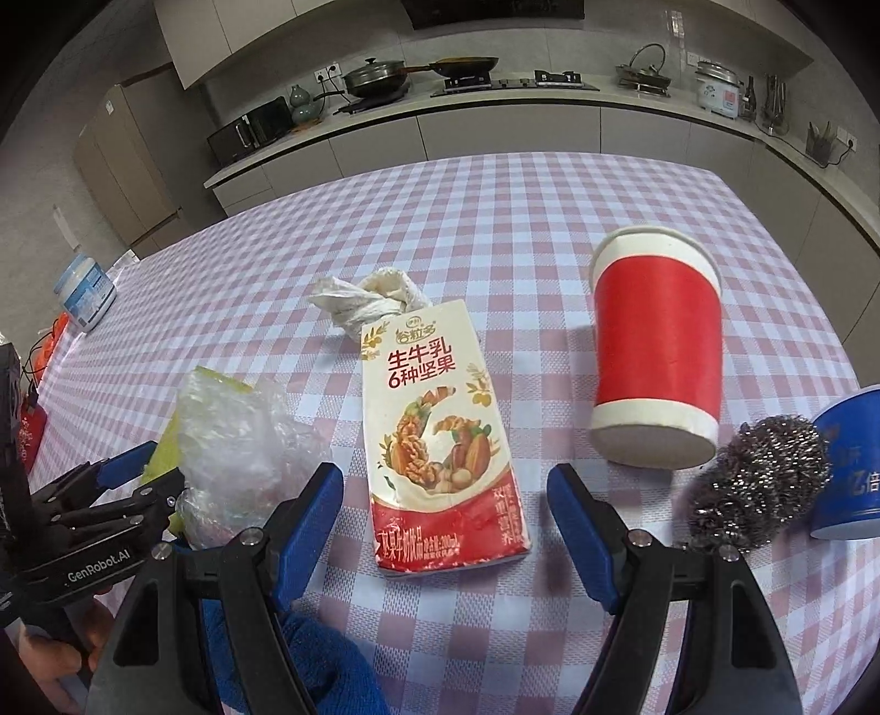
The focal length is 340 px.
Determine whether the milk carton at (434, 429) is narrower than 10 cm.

Yes.

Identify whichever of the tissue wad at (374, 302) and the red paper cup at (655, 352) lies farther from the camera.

The tissue wad.

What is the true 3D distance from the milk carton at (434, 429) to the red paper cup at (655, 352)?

Around 7.9 cm.

